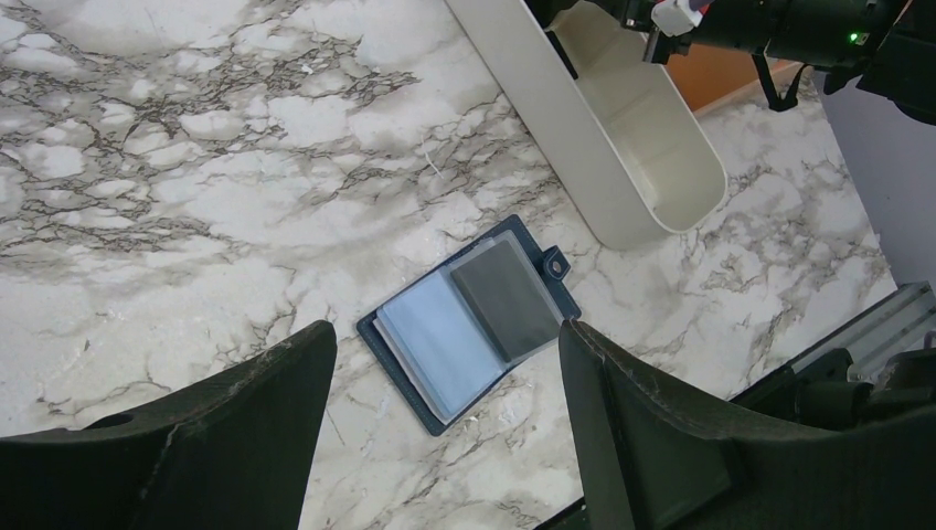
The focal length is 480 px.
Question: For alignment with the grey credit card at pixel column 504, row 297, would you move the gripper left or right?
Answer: Right.

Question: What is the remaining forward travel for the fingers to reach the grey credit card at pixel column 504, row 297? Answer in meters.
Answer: 0.139 m.

